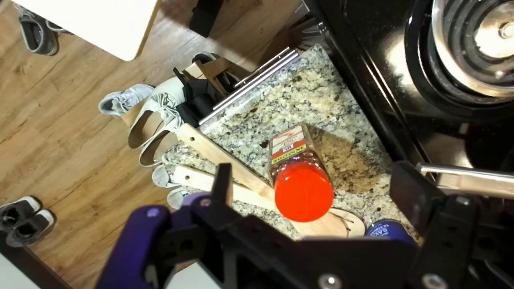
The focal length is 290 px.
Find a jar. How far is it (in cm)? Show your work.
Pixel: (298, 176)
Edge pixels: (273, 185), (323, 165)
Span in pixels = sqrt((323 - 273)**2 + (185 - 165)**2) = 54 px
True span ~ 5.4 cm
Distance from the camera = focal length * true span / span in pixels = 290 * 5.4 / 54 = 29.0 cm
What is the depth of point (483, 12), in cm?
28.9
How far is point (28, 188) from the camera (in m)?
1.451
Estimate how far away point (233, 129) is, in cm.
41.1
